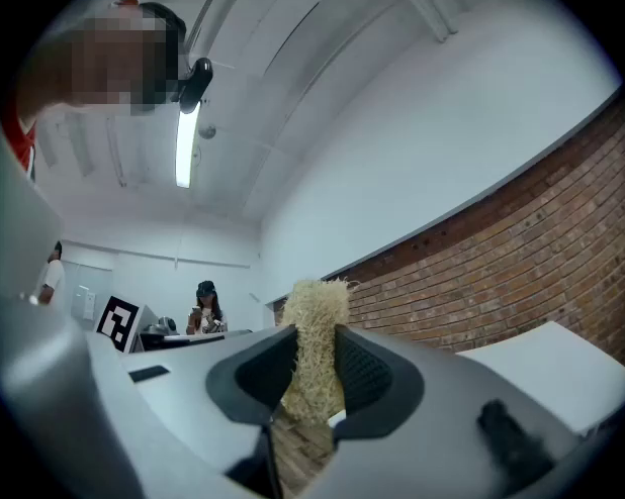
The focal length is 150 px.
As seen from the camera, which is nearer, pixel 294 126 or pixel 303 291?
pixel 303 291

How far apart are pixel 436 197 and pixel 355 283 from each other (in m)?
0.86

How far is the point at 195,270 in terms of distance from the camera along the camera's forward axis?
2.21 m

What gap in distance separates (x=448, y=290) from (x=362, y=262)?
65.7 centimetres

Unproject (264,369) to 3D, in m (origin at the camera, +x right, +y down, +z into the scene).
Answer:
(-0.026, 0.065, 0.068)

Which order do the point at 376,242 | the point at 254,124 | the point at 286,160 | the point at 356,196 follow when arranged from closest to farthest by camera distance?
the point at 376,242 < the point at 356,196 < the point at 254,124 < the point at 286,160

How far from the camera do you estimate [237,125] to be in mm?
1536

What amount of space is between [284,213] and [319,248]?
3.522ft

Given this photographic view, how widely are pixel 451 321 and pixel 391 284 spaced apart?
44.9 cm

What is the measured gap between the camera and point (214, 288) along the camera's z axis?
149.0 centimetres

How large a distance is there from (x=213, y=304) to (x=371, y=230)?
168.6 cm

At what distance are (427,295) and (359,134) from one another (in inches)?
57.35

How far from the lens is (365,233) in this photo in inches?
41.75

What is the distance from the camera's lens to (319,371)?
0.312 feet

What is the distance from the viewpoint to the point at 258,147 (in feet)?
6.16

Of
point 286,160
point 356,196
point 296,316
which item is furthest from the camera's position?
point 286,160

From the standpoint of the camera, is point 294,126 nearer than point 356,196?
No

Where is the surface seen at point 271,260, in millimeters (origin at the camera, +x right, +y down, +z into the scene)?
(-670, 173, 2447)

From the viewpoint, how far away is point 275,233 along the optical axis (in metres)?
2.47

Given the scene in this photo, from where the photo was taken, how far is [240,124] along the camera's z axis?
1531 mm

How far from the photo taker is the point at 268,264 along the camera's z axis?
8.334ft

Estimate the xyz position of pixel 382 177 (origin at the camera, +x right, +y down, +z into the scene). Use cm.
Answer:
(50.6, -52.6, 99.0)

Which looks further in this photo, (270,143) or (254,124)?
(270,143)
